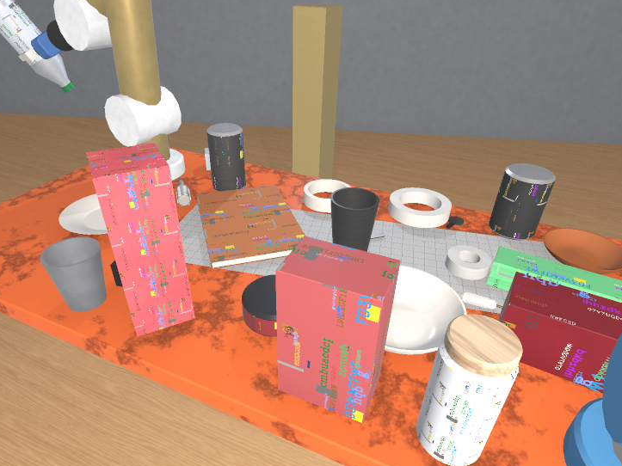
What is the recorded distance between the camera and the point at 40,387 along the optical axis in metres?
1.395

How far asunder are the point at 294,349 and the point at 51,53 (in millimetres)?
827

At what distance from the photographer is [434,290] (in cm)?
54.4

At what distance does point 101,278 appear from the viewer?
1.715 ft

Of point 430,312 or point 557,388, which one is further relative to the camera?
point 430,312

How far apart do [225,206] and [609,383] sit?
1.930ft

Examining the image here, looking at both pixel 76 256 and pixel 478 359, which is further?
pixel 76 256

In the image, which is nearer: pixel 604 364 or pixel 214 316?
pixel 604 364

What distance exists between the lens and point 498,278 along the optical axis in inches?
22.81

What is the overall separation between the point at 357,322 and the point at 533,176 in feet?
1.525

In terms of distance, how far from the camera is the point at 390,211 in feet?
2.481

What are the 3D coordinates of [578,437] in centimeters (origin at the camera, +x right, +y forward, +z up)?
(23.5, 36.4, -18.0)

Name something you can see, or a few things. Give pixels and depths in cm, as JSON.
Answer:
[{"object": "bowl", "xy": [586, 250], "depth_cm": 66.9}, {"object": "box", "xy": [144, 234], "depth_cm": 42.9}, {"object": "jar", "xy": [467, 388], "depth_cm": 31.4}]

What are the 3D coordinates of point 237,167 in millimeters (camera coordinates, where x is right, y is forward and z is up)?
(-141, 787, 125)

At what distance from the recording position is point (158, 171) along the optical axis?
40.5 cm

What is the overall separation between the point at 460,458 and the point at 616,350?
0.165 meters

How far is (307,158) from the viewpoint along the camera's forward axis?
1979 mm

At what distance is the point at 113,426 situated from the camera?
4.218 ft
